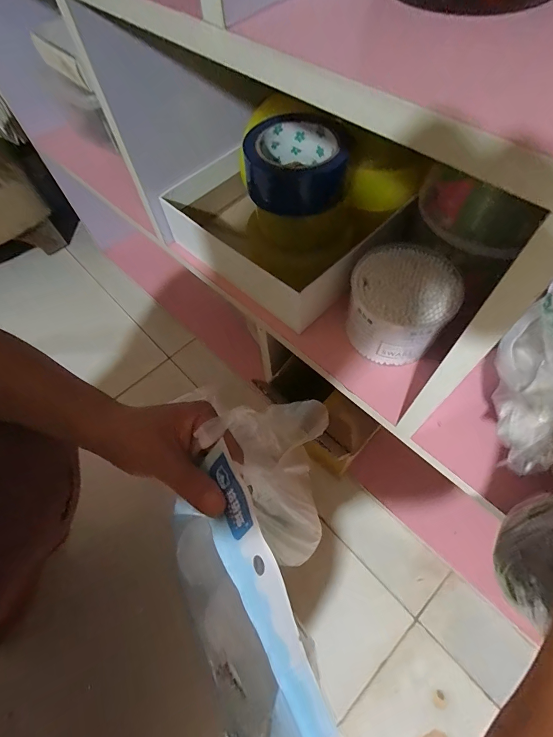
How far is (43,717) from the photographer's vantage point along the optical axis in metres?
0.49

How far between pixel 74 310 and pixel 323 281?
0.63 meters

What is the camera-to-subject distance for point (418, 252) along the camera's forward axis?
1.192 ft

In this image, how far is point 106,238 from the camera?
0.90 metres

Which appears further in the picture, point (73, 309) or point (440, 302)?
point (73, 309)

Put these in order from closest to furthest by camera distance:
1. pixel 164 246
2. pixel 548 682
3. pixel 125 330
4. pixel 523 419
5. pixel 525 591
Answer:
pixel 548 682 → pixel 525 591 → pixel 523 419 → pixel 164 246 → pixel 125 330

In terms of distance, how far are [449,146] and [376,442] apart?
515 millimetres

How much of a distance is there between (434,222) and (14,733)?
0.81m

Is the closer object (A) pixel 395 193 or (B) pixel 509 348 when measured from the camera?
(B) pixel 509 348

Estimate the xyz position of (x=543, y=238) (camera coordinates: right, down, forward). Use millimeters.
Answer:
(109, -53, 147)

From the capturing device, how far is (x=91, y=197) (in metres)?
0.78

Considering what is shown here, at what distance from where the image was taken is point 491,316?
0.614 ft

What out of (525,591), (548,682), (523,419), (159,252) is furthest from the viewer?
(159,252)

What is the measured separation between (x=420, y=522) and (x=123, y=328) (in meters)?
0.67

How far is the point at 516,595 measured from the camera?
0.797ft

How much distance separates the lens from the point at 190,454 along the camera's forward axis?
0.24 metres

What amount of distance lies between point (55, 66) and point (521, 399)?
28.74 inches

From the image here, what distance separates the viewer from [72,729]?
19.04 inches

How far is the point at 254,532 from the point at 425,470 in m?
0.46

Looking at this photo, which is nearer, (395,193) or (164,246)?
(395,193)

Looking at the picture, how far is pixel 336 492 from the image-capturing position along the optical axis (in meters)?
0.58

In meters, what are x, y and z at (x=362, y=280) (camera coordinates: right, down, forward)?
(0.085, -0.086, 0.352)

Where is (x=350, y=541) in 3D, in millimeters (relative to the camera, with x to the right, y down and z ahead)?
(113, 265, 548)
